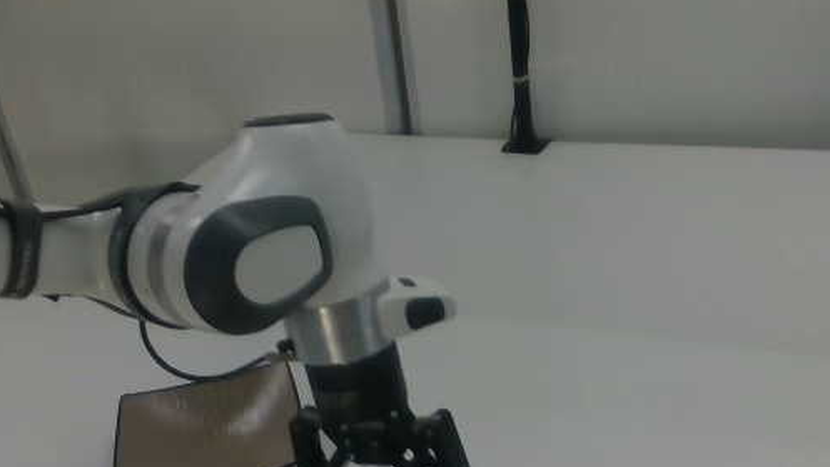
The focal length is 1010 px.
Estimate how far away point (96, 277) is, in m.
0.72
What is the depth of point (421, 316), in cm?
76.9
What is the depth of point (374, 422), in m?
0.80
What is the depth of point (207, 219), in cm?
65.1
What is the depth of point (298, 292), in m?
0.69
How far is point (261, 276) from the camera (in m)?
0.66
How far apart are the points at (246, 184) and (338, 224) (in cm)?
7.4
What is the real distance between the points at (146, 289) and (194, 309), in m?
0.05
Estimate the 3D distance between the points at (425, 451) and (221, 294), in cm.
24.6
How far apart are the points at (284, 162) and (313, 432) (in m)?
0.25
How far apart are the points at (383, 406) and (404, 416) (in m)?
0.03
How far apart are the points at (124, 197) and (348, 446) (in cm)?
25.8
